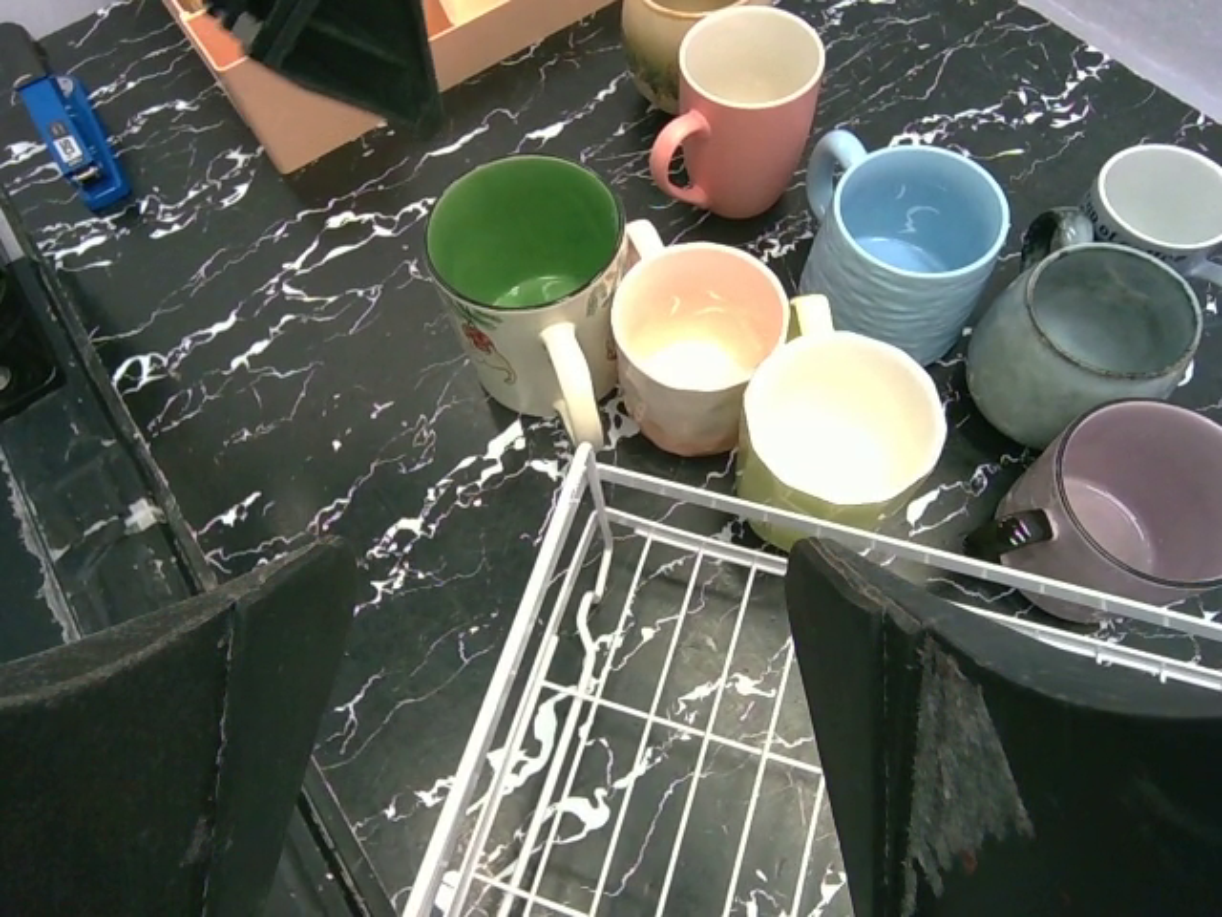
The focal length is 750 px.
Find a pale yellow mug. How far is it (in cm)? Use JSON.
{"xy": [841, 430], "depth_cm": 31.6}
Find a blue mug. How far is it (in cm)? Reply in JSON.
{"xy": [917, 228], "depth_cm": 43.3}
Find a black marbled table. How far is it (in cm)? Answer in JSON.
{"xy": [289, 383], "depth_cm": 47.6}
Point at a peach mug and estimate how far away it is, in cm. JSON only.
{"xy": [697, 342], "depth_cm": 42.4}
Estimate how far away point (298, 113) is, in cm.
51.9
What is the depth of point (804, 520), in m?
0.30
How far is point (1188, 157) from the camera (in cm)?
38.9
